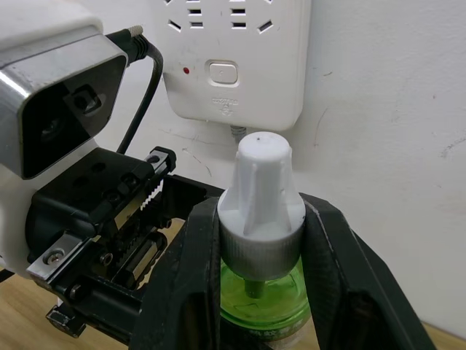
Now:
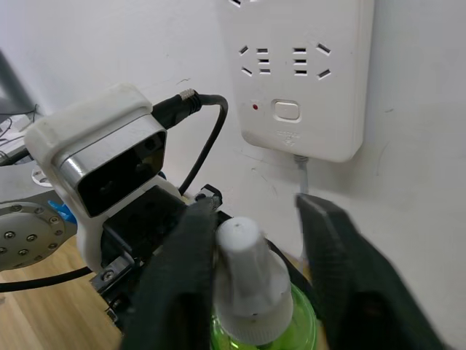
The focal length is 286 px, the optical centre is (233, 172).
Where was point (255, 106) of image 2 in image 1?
[186, 70]
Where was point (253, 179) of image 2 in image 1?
[185, 160]
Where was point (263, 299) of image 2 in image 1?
moved
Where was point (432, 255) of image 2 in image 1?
[364, 221]
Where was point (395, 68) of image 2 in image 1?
[335, 26]
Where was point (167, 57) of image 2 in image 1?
hidden
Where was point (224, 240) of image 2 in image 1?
moved
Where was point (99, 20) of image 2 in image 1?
out of view
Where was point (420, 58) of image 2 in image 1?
[358, 16]
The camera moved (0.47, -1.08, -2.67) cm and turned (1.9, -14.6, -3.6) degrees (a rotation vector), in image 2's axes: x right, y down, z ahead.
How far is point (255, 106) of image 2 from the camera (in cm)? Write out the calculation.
Same point in image 1: (186, 70)
Lens distortion: small
Without the rotation = (186, 70) rotated by (-1.9, 14.6, 3.6) degrees = (266, 81)
Shift in y = 81 - 106 = -25 px
Pixels from centre = 81 - 172 = -91 px
Depth = (focal length * move down - pixels from centre * move ahead) / shift = (286 * (-1.08) - (-91) * (-2.67)) / (-25) = (-308.88 - 242.97) / (-25) = -551.85 / (-25) = 22.1 cm
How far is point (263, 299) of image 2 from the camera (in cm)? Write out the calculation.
Same point in image 1: it moved, so can't triangulate
Estimated depth: about 9.1 cm
